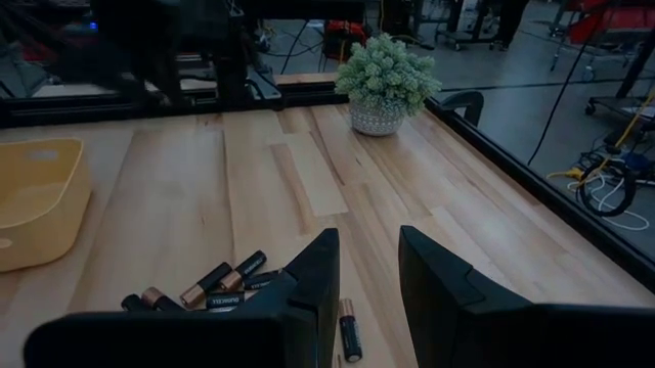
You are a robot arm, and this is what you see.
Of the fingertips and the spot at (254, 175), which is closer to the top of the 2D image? The spot at (254, 175)
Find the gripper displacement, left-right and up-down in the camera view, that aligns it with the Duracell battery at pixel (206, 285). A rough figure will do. Left 0.12 metres; down 0.13 metres
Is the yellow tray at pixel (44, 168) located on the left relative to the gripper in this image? Yes
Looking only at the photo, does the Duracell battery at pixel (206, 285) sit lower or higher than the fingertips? Lower
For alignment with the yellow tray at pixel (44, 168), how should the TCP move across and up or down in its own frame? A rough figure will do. Left 0.35 metres; down 0.06 metres
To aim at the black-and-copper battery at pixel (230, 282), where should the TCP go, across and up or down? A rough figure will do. Left 0.10 metres; down 0.13 metres
